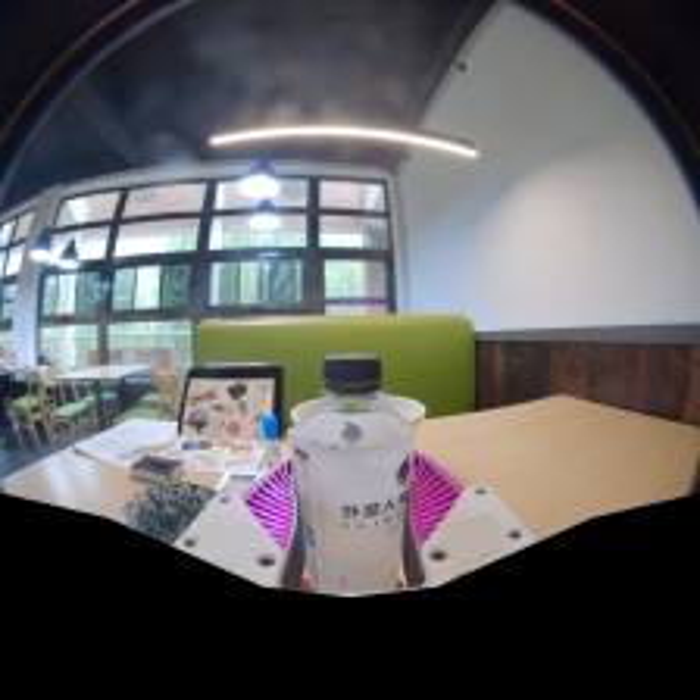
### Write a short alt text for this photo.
Wrist-camera view of a café-style room

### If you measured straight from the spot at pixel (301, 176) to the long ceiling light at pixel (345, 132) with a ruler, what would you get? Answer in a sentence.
The estimated distance from the long ceiling light at pixel (345, 132) to the spot at pixel (301, 176) is 2.5 meters.

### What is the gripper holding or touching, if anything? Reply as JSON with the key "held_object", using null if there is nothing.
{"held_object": "clear bottle with a black cap"}

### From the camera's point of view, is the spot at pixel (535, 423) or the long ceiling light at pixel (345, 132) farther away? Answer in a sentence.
Between the spot at pixel (535, 423) and the long ceiling light at pixel (345, 132), the one that lies farther from the camera is the long ceiling light at pixel (345, 132).

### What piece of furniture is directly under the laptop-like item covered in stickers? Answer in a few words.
A light wooden table

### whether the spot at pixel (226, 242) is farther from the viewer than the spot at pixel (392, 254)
no

